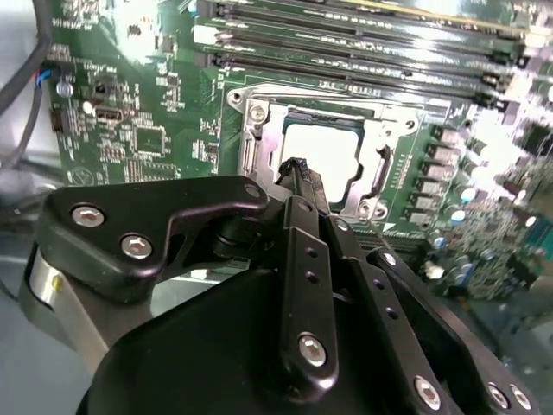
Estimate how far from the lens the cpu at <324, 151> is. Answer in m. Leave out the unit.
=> 0.19
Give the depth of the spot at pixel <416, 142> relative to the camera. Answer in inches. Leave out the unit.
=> 8
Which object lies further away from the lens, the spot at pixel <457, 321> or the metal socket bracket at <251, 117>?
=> metal socket bracket at <251, 117>
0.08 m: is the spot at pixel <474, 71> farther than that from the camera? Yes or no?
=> Yes.
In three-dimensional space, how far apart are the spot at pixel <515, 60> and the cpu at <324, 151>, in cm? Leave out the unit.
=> 10
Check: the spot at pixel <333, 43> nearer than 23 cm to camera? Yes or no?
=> Yes.
